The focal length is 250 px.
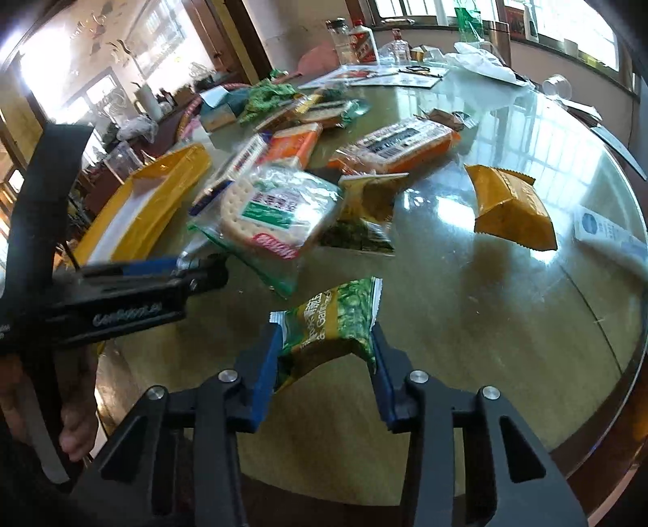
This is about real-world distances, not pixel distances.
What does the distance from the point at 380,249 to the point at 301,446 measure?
13.4cm

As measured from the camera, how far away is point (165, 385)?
6.92 inches

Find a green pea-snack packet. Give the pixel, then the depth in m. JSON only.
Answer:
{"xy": [331, 320], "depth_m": 0.103}

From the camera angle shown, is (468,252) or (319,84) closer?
(468,252)

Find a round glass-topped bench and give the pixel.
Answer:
(466, 283)

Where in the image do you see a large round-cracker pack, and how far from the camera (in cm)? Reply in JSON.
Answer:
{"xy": [279, 210], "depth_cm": 15.7}

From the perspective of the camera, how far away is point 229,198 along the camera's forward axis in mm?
157

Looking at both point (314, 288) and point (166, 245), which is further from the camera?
point (166, 245)

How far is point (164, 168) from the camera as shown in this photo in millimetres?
351

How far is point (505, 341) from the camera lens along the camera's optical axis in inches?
4.89

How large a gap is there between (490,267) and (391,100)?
315 millimetres

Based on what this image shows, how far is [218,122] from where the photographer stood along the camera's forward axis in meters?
0.45

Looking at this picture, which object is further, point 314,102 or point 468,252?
point 314,102

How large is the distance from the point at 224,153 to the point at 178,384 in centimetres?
35.3

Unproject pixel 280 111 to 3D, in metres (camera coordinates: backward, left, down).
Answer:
(-0.293, 0.057, -0.216)

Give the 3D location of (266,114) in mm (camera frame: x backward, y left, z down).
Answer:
(-424, 111, -308)

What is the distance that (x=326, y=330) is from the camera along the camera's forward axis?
100 millimetres

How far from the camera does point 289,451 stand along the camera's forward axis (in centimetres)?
12.7

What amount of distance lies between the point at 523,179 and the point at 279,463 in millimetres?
272

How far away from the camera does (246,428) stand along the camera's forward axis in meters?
0.06
